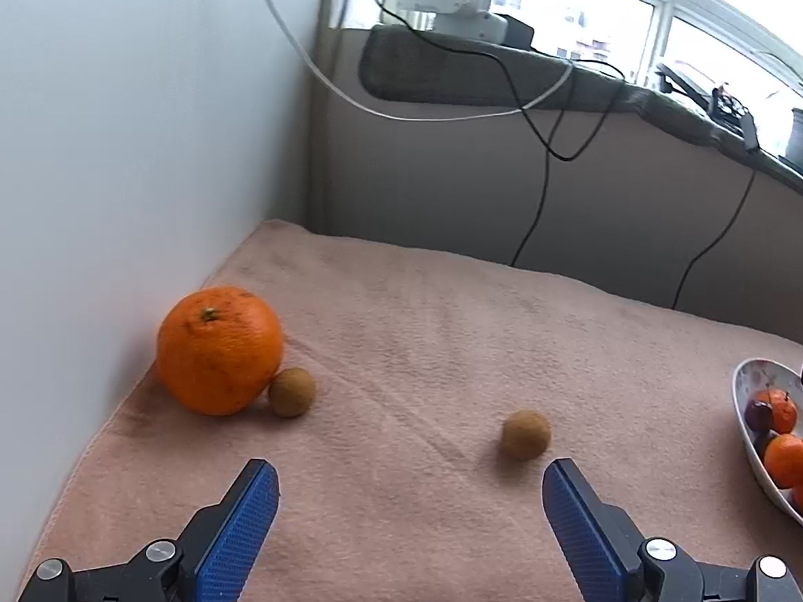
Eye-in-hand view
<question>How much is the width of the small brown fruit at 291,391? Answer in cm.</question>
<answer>Somewhere near 2.7 cm.</answer>
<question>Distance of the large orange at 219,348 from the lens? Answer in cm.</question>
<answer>18.9 cm from the camera.</answer>
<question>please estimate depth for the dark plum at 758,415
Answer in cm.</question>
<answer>Somewhere near 22.7 cm.</answer>
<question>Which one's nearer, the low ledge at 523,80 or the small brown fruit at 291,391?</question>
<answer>The small brown fruit, I think.</answer>
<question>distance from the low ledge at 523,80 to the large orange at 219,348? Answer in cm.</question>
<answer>Straight line: 39.7 cm.</answer>
